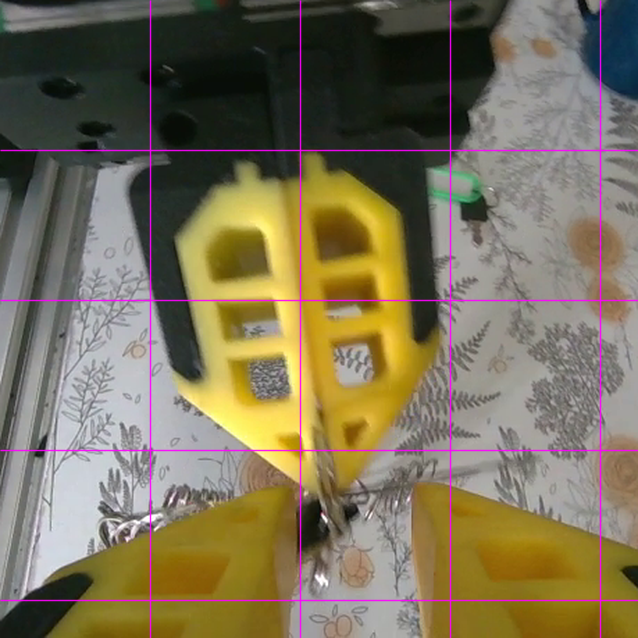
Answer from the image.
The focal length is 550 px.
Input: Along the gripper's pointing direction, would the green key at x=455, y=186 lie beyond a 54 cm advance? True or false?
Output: false
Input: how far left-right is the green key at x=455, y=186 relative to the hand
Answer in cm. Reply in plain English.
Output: It comes to 7.1 cm to the right.
